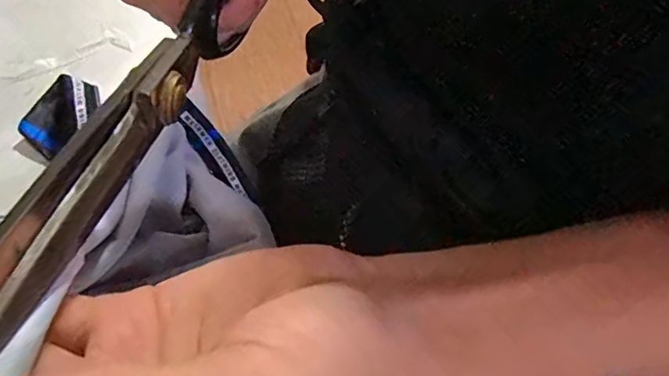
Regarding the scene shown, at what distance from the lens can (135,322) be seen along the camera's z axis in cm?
15.8

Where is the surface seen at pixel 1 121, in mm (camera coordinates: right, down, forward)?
(-221, -44, 348)

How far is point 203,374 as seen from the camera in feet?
0.38

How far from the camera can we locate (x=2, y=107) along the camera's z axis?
354mm

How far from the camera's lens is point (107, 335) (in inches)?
5.98

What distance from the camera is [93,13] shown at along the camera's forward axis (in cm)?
40.4

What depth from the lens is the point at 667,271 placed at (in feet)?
0.75

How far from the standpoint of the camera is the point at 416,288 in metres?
0.18

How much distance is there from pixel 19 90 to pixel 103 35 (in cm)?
7.5

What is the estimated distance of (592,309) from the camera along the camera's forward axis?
21.1cm

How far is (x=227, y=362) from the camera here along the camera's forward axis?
12.0cm

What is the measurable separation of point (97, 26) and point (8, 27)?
2.84 inches

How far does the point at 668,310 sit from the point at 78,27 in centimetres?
38.8

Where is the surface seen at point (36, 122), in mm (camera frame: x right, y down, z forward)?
(-189, -41, 336)

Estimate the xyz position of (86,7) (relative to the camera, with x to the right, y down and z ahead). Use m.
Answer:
(-0.191, -0.138, 0.408)
